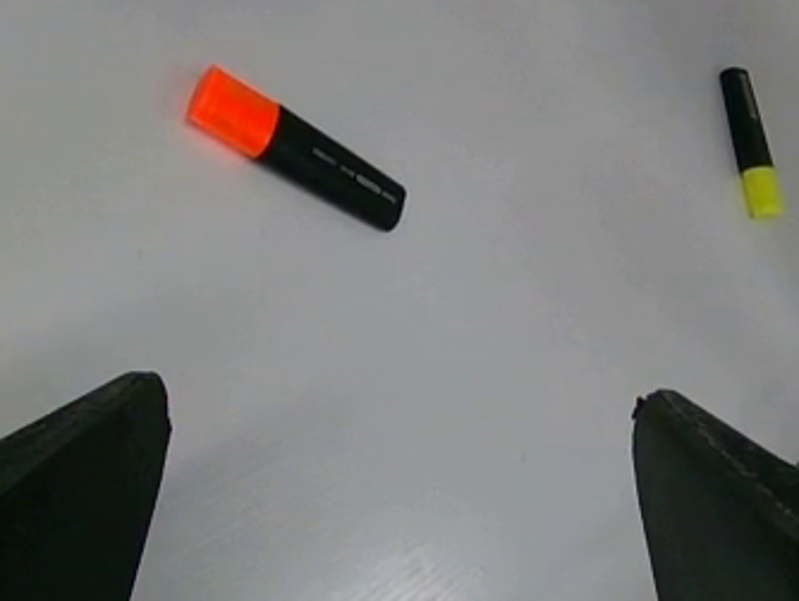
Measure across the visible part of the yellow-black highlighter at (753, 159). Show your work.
True span ≈ 10.3 cm
Endpoints: (731, 71), (768, 217)
Span in the image = √((768 − 731)² + (217 − 71)²) = 151 px
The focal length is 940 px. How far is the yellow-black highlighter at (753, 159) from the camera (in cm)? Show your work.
Distance = focal length × true span ÷ span in the image = 940 × 10.3 ÷ 151 = 64.1 cm
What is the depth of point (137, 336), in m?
0.351
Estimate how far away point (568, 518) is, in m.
0.471
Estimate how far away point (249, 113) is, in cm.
38.1
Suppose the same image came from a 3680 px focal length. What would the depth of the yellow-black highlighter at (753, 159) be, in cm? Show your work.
Distance = focal length × true span ÷ span in the image = 3680 × 10.3 ÷ 151 = 251.0 cm
